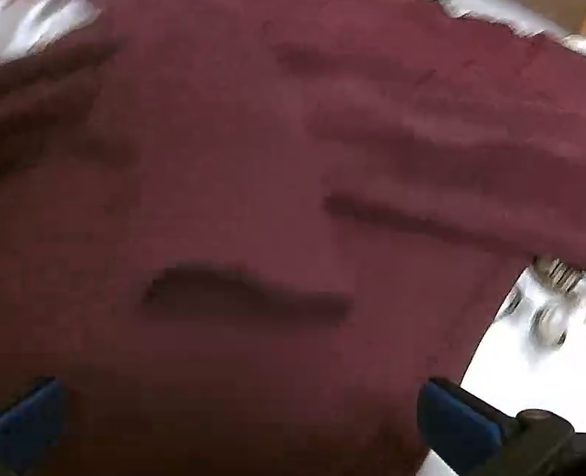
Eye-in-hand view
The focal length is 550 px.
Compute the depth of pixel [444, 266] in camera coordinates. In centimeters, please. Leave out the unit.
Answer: 26.4
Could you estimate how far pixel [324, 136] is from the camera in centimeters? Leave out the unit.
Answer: 31.1
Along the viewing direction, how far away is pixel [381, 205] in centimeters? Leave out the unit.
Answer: 28.0
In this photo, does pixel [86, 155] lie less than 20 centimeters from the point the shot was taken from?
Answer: no
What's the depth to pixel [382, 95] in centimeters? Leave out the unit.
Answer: 34.0
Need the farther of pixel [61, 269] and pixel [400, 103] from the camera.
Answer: pixel [400, 103]
